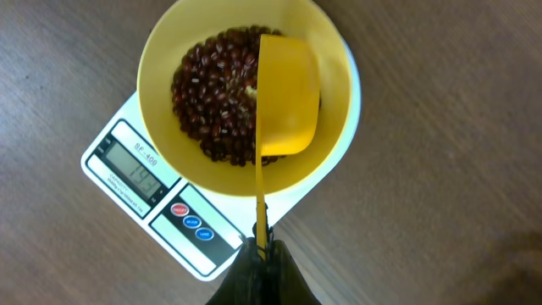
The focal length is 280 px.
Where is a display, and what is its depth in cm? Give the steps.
Location: (119, 157)
Edge pixels: (110, 148), (153, 192)
Size in the image = sqrt((153 - 110)^2 + (192 - 148)^2) = 62 px
Actual size: about 5.0 cm
Distance = focal length * actual size / size in the image = 280 * 5.0 / 62 = 22.6 cm
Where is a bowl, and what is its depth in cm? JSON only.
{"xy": [195, 19], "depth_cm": 15.7}
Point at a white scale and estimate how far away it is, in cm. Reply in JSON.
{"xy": [196, 220], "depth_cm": 22.7}
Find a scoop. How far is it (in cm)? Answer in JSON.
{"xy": [289, 77], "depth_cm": 14.5}
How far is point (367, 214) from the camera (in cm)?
24.4
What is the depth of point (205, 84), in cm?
18.3
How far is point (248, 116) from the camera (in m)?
0.19
